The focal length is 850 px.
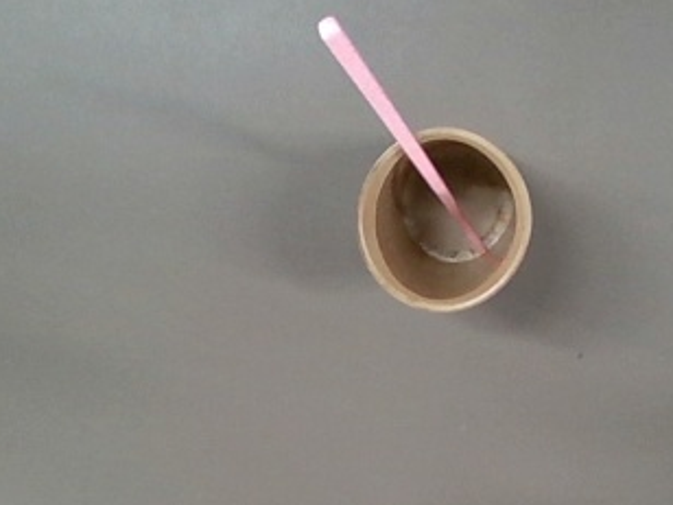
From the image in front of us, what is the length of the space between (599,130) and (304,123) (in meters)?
0.174

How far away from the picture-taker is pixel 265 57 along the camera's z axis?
52.5 cm

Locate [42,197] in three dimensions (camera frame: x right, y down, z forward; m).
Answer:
(-0.190, -0.034, 0.564)

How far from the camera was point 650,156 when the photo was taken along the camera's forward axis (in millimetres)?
486

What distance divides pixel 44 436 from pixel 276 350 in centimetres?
18.0

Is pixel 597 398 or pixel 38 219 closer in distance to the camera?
pixel 597 398

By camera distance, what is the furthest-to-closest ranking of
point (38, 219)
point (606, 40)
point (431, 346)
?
point (38, 219) → point (431, 346) → point (606, 40)

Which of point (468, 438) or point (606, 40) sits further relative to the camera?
point (468, 438)

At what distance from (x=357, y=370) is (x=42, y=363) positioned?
217mm

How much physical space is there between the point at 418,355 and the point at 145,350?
0.595 feet

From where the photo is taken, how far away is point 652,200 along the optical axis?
489mm

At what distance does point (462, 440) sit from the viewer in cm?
52.8

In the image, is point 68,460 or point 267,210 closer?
point 267,210

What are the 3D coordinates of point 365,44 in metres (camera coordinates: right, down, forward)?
(0.018, -0.120, 0.512)

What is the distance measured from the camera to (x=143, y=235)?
55.4 cm

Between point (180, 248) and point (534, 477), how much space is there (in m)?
0.269

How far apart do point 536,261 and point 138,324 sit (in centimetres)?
26.0

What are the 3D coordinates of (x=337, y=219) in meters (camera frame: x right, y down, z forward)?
(0.001, -0.019, 0.528)

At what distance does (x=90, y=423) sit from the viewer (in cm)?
57.8

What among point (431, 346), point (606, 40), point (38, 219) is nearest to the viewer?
point (606, 40)

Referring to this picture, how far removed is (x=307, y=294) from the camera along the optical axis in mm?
537

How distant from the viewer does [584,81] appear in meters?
0.489

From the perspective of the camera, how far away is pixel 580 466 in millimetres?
515
